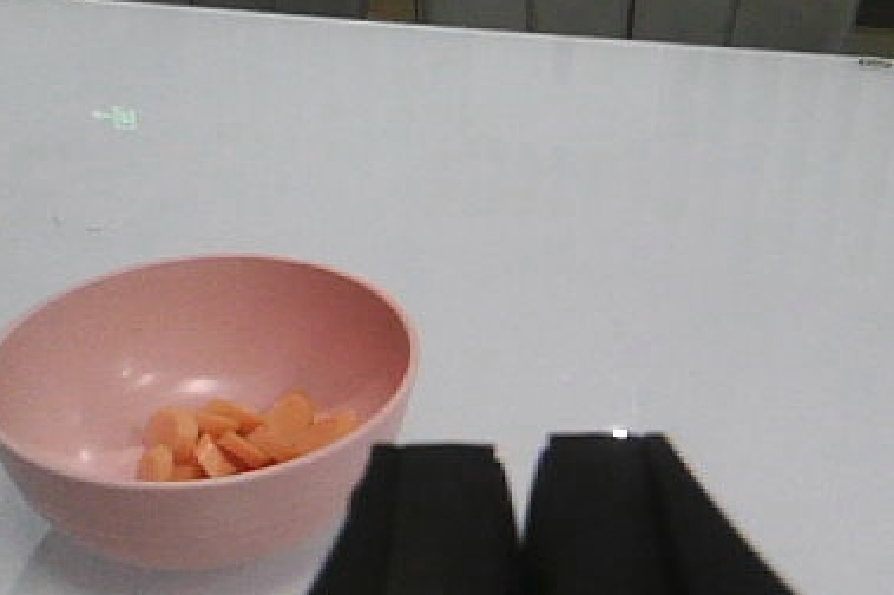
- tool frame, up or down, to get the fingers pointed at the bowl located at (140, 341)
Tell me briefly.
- Move down.
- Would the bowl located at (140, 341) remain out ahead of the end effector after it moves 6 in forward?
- Yes.
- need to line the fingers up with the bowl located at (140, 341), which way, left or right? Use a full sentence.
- With respect to the fingers, the bowl located at (140, 341) is located on the left.
